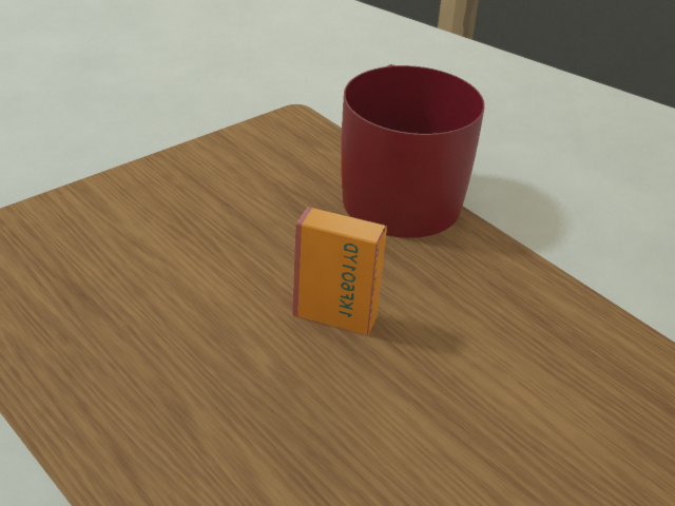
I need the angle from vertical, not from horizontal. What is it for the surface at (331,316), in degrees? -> 0 degrees
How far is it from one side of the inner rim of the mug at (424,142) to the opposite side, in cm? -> 8.7 cm
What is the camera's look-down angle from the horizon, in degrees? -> 38 degrees
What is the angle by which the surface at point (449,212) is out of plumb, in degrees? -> 6 degrees
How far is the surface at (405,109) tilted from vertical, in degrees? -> 2 degrees
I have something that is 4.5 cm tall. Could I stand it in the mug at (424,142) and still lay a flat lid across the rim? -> yes
